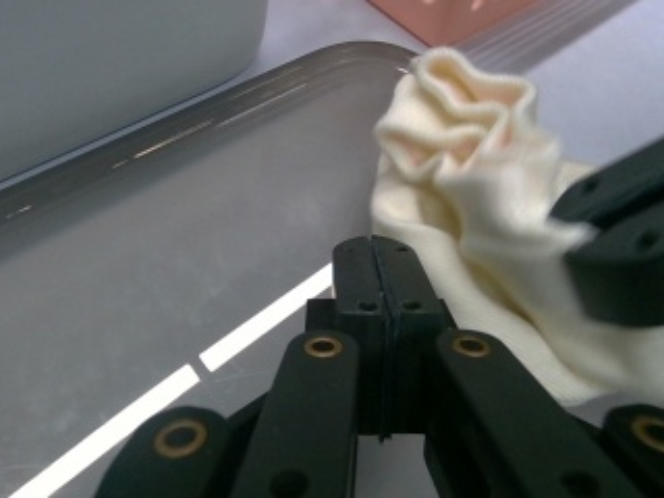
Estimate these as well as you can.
[request] Straight-line distance, the metal tray seen at <88, 270> to point <303, 198>?
(1) 6.4cm
(2) 12.4cm
[reply] 1
[request] Say the depth of point <135, 86>.
(1) 23.2cm
(2) 72.7cm
(3) 41.0cm
(4) 13.1cm
[reply] 4
[request] What distance is the metal tray seen at <88, 270> from the camera at?
(1) 11.7cm
(2) 5.8cm
[reply] 1
[request] how far is point <169, 360> from point <135, 86> in real life
(1) 2.4cm
(2) 1.3cm
(3) 8.1cm
(4) 4.4cm
[reply] 3
[request] What is the depth value of point <303, 198>?
(1) 24.5cm
(2) 43.0cm
(3) 14.0cm
(4) 8.0cm
[reply] 3
[request] Depth of point <223, 40> from the viewer?
(1) 27.7cm
(2) 54.1cm
(3) 14.2cm
[reply] 3
[request] Estimate the real-world distance between point <50, 61> and point <223, 40>.
(1) 9.1cm
(2) 3.1cm
(3) 5.3cm
(4) 15.5cm
[reply] 3
